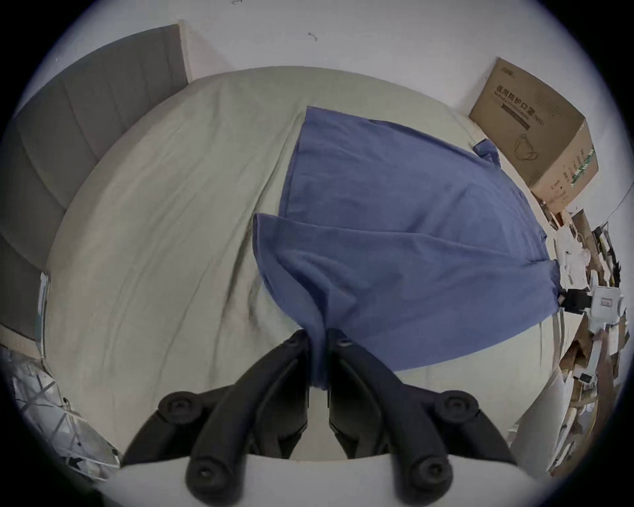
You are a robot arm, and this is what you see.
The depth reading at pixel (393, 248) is 17.1 centimeters.
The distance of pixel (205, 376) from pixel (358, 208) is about 20.7 centimeters.
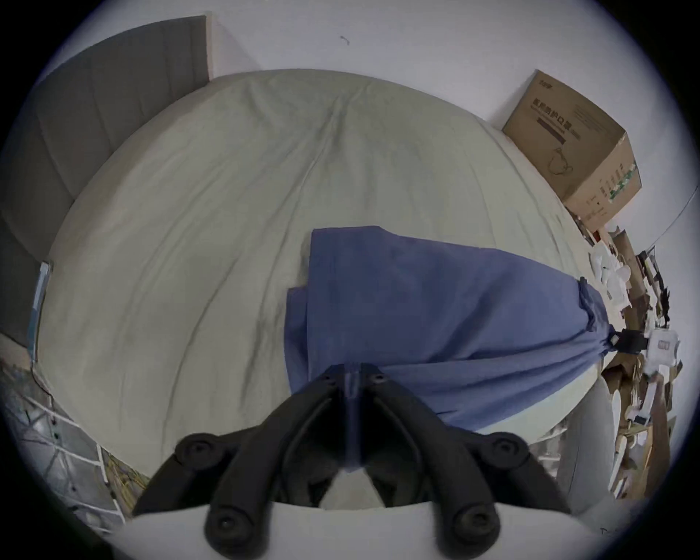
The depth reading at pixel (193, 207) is 16.6 centimeters.
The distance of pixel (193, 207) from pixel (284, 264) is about 12.6 centimeters.
